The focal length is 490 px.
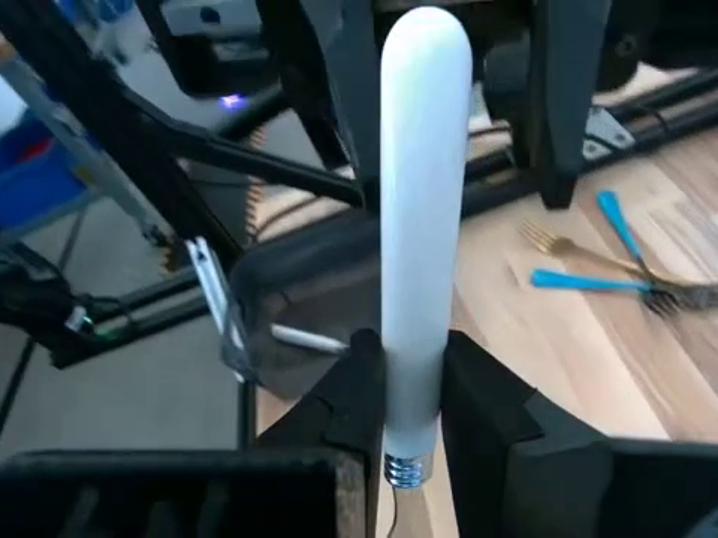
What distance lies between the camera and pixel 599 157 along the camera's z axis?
1.650ft

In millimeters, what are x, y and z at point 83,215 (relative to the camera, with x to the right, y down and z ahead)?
(-1582, -303, 2777)

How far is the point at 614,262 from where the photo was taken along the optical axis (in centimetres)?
43.6

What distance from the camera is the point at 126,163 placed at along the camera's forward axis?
43.2 centimetres

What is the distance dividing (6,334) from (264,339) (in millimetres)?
2382

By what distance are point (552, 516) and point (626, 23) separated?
121mm

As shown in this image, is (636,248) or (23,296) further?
(23,296)

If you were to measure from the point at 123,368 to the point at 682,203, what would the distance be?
1.853 meters

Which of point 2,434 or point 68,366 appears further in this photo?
point 2,434

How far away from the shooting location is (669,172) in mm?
480

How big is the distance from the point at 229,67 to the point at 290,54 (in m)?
0.040

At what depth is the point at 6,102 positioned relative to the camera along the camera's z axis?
2547 millimetres

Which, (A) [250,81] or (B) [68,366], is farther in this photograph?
(B) [68,366]

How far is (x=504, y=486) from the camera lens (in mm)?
65

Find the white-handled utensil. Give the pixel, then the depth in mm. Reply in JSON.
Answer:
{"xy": [418, 241], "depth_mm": 86}

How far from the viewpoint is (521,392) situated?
75 mm

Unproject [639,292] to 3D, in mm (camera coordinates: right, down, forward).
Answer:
(237, 20, 410)

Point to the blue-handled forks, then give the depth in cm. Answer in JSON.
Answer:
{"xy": [587, 281], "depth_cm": 43.2}

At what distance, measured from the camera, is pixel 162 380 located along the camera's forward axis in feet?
5.560
